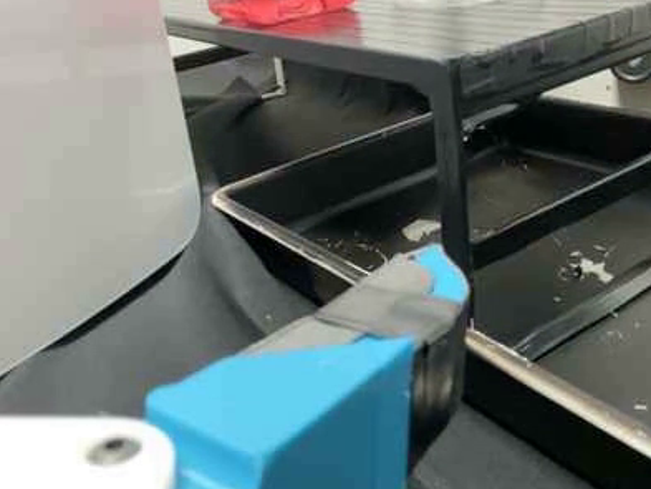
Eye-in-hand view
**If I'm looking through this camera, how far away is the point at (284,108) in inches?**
about 32.1 inches

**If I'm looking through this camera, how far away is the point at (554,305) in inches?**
about 16.0 inches

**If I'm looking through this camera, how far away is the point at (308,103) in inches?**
about 32.4 inches

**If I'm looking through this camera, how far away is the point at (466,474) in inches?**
about 11.8 inches

